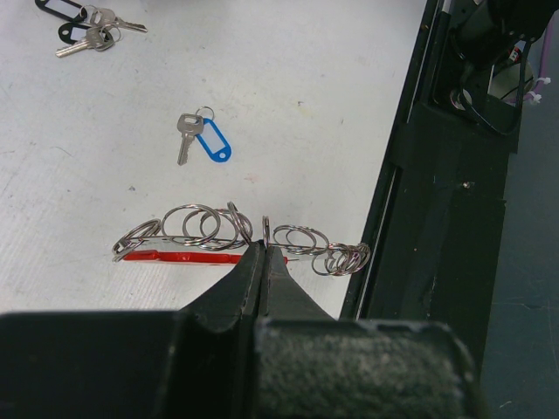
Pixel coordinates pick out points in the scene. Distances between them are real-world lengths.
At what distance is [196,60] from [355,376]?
37.3cm

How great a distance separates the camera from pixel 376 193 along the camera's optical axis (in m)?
0.364

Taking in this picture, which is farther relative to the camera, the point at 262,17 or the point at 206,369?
the point at 262,17

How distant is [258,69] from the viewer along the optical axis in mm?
362

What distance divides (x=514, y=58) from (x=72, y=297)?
0.575m

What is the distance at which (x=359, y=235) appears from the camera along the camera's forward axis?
0.346 meters

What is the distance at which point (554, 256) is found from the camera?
0.390 metres

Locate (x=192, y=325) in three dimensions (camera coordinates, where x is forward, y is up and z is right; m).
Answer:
(0.040, -0.013, -0.010)

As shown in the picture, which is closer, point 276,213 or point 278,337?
point 278,337

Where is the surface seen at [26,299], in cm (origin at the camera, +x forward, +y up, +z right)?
(27.2, -6.9, -20.1)

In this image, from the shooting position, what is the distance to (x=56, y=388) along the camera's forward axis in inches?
1.18

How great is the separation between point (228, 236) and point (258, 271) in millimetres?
212

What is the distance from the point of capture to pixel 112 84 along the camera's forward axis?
32.6 cm

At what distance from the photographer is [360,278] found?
13.42 inches

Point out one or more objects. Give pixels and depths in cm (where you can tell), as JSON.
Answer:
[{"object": "keyring", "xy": [219, 230]}, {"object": "blue-tagged key", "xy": [202, 137], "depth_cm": 33.2}, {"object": "black-tagged keys", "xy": [83, 26], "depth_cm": 33.0}]

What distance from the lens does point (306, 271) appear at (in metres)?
0.326

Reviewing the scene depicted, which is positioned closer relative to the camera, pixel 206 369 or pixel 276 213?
pixel 206 369

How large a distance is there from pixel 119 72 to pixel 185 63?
0.211 ft
